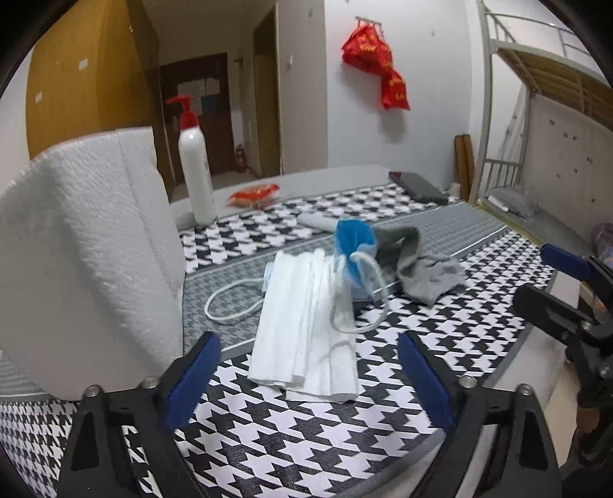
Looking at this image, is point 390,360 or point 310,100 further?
point 310,100

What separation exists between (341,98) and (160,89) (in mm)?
3076

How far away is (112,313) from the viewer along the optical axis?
0.083 metres

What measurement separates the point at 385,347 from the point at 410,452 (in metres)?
0.082

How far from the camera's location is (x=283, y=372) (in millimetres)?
139

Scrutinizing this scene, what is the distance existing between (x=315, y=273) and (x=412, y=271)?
0.097 metres

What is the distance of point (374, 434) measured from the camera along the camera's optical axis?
11.2 cm

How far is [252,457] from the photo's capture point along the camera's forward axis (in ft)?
0.335

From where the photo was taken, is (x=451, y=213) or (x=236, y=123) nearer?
(x=451, y=213)

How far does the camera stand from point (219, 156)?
10.799 feet

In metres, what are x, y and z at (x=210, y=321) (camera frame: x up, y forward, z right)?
(-0.047, 0.188, -0.084)

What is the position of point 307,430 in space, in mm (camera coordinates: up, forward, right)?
(-98, 118, 0)

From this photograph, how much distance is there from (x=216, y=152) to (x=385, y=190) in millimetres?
3633

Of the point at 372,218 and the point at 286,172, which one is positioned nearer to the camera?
the point at 372,218

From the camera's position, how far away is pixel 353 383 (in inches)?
5.10

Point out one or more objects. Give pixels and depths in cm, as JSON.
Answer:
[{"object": "grey sock", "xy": [425, 268], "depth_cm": 22.0}, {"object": "blue face mask", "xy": [354, 245], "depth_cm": 13.6}, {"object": "houndstooth mat", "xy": [307, 441], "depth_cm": 11.2}, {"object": "white face mask", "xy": [307, 326], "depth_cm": 16.2}]

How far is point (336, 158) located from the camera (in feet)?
4.373

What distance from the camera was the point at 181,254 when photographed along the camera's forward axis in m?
0.235
